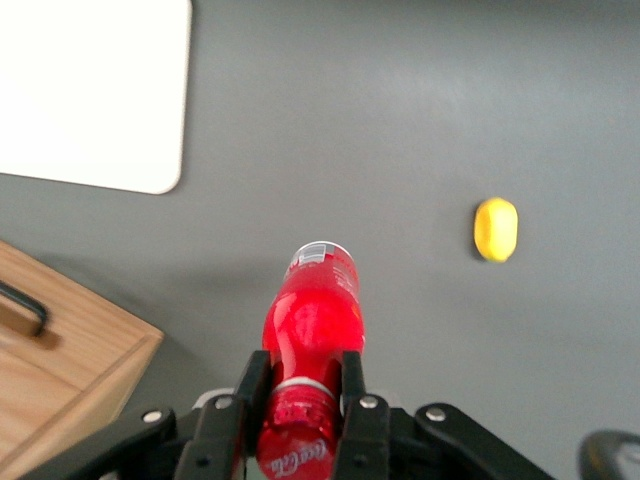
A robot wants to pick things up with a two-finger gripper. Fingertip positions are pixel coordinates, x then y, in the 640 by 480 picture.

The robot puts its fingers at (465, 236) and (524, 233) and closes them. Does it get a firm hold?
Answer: Yes

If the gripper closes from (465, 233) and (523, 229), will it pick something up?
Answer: Yes

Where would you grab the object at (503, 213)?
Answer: [[465, 232], [524, 231]]

